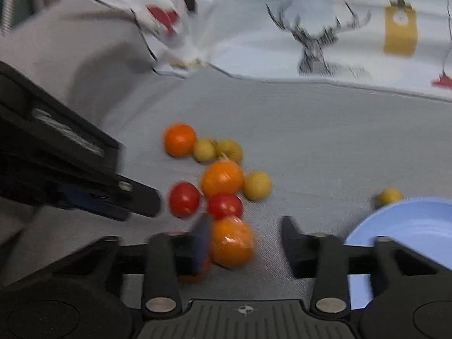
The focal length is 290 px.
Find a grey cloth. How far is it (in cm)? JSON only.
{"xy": [327, 142], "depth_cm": 32.9}
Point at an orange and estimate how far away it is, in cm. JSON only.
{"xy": [232, 241], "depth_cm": 20.7}
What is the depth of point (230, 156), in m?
0.29
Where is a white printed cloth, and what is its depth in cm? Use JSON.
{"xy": [327, 30], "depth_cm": 47.6}
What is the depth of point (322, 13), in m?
0.48
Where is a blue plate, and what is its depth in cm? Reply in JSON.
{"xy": [442, 227], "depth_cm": 21.7}
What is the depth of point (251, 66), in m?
0.47
